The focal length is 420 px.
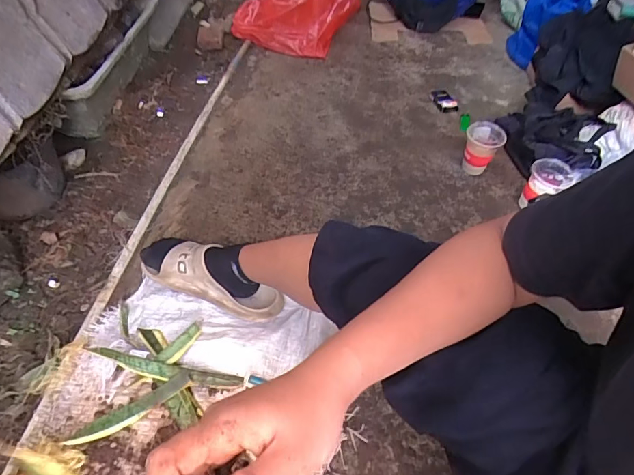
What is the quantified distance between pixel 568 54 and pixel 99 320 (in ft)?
4.979

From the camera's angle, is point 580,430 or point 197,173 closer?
point 580,430

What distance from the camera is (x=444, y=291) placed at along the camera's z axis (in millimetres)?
353

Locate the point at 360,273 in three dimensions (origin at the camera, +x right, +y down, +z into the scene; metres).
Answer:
(0.050, 0.041, 0.479)

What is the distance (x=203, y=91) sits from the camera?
124.1 centimetres

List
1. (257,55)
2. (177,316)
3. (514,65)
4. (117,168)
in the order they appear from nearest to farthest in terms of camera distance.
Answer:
1. (177,316)
2. (117,168)
3. (257,55)
4. (514,65)

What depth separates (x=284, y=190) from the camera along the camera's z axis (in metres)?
1.030

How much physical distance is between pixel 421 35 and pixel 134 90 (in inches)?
46.76

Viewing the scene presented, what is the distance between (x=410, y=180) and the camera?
42.57 inches

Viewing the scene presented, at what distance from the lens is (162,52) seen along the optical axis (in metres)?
1.276

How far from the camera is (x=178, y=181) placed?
1.034 m

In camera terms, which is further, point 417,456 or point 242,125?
point 242,125

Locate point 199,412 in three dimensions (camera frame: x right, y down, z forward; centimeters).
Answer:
(-19.2, 28.5, 67.8)

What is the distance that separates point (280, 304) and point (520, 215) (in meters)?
0.511

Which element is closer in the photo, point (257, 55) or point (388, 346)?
point (388, 346)

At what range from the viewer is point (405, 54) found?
1627 millimetres

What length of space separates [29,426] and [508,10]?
2244 millimetres

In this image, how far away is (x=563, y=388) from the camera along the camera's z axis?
0.403 metres

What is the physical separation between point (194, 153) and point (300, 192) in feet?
0.982

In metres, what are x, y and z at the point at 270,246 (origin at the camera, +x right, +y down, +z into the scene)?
(-0.072, 0.013, 0.655)

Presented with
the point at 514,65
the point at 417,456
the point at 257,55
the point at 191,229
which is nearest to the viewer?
the point at 417,456

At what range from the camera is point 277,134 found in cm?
115.9

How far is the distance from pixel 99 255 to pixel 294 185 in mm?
467
